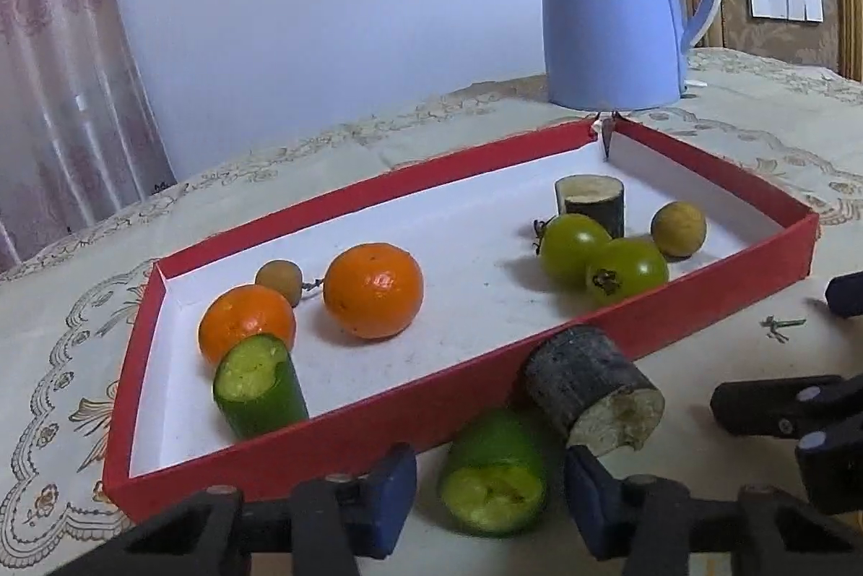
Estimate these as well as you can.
The length of the dark cane chunk near x=594, y=397 is about 4.8 centimetres.
Measured from the camera, the dark cane chunk near x=594, y=397 is 15.1 centimetres away.
A gripper closing on the dark cane chunk near x=594, y=397 needs an opening of about 3.2 centimetres.
The estimated depth of the green cucumber chunk near x=497, y=482 from the camera is 13.8 centimetres.
